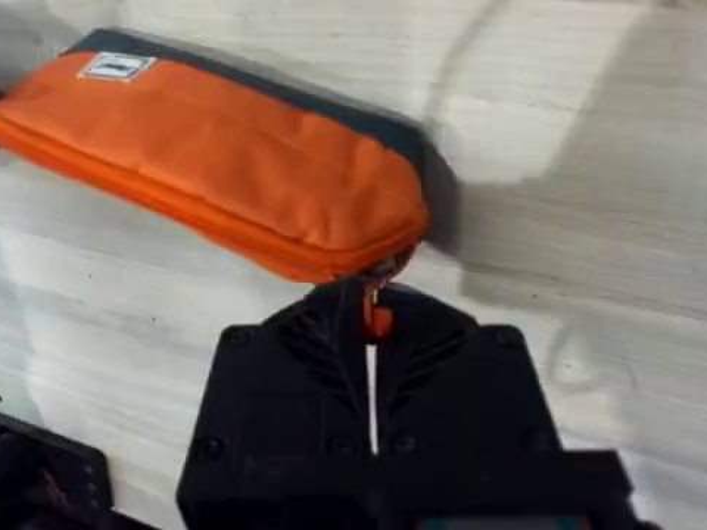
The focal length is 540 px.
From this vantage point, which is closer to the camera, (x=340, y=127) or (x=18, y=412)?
(x=340, y=127)

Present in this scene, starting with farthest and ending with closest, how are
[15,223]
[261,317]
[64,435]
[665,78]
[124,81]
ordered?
[64,435] → [15,223] → [261,317] → [124,81] → [665,78]

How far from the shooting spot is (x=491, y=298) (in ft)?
0.972

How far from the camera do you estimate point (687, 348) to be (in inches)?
10.54

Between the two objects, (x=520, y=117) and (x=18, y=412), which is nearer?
(x=520, y=117)

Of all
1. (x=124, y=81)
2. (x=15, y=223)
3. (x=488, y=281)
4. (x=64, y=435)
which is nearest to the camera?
(x=124, y=81)

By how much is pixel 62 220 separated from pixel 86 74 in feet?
0.512

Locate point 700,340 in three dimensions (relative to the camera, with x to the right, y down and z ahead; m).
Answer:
(0.173, 0.038, 0.264)

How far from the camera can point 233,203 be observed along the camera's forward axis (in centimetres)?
22.3

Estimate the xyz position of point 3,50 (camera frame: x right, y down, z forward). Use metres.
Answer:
(-0.227, -0.140, 0.354)

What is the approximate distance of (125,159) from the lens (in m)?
0.230

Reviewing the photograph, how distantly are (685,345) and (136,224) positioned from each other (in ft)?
1.107

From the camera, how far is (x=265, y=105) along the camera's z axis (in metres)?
0.258

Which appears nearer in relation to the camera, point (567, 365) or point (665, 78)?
point (665, 78)

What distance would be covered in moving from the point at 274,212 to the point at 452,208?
0.105m

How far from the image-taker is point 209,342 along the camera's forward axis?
0.386 meters

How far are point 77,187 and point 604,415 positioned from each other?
14.41 inches

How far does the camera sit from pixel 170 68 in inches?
10.58

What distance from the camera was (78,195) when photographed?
37.8cm

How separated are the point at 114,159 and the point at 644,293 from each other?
25.6cm

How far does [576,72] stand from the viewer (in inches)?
9.47

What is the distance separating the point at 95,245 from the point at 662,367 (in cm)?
36.9

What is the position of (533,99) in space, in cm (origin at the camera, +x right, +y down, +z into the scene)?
(8.5, -7.8, 25.1)
